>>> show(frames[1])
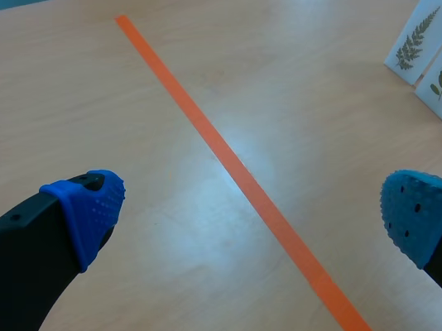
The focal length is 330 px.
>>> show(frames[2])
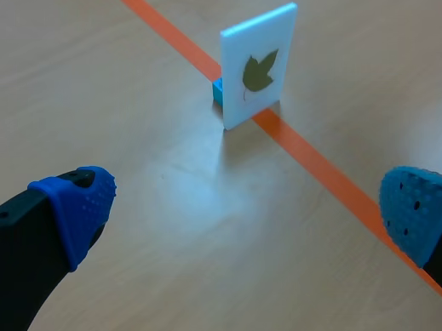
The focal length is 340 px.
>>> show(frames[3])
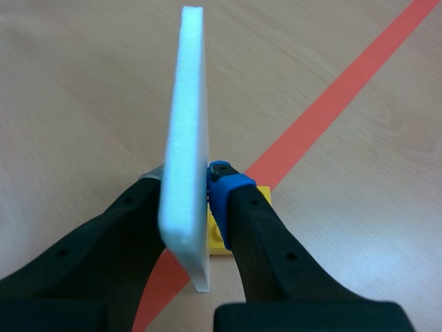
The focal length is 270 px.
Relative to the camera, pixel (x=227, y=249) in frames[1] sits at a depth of 29.0 cm.
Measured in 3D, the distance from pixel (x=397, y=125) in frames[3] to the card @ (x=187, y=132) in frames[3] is 18.1 cm.
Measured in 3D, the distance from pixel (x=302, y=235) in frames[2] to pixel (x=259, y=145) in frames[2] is 7.8 cm.
